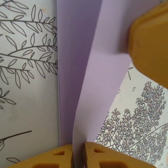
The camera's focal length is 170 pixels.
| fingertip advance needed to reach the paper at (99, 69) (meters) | 0.008 |
